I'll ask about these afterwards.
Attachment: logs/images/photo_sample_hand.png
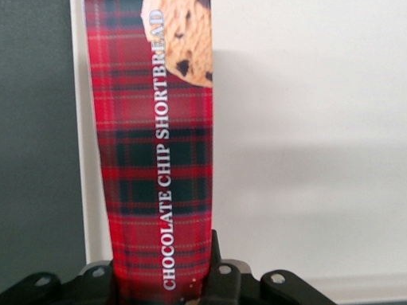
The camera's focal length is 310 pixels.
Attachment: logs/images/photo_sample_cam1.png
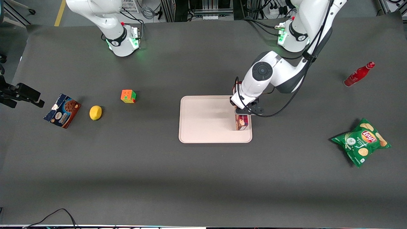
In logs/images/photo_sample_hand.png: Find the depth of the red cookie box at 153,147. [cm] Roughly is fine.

10

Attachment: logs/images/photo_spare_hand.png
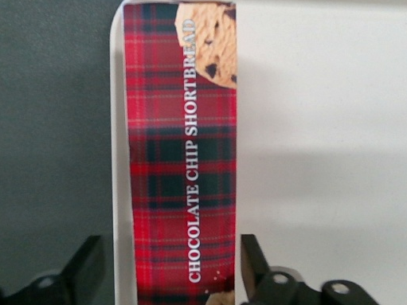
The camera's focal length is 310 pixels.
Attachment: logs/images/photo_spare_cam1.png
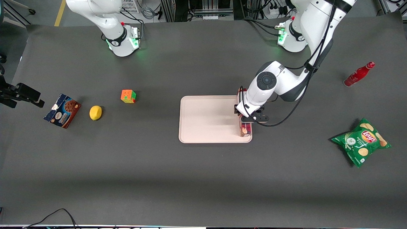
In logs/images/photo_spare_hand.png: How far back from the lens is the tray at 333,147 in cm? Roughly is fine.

21

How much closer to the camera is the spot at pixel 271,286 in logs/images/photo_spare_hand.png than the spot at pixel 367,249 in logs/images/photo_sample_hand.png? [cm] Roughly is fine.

16

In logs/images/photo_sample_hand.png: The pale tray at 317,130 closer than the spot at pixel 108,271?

No

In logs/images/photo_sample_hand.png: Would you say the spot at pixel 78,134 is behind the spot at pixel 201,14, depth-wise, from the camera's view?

Yes

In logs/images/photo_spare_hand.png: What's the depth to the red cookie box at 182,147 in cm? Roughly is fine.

12

